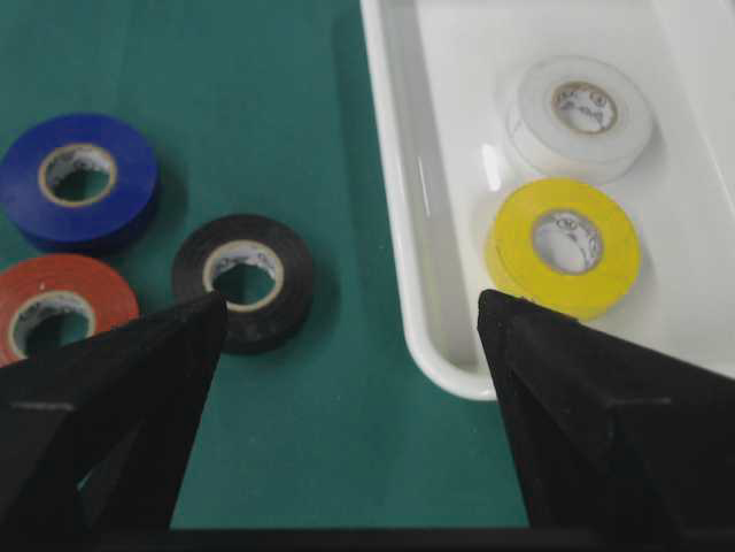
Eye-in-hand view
Prompt: What's the straight distance from the point at (272, 524) over to the point at (346, 473)? In cm, please. Digits only.
Response: 3.8

Prompt: Checking: how far is the point at (348, 122) from my camera right now? In cm, please. Digits only.
Response: 40.7

Prompt: What's the range from the camera to the point at (24, 427)? In cm, please. Digits only.
Response: 8.4

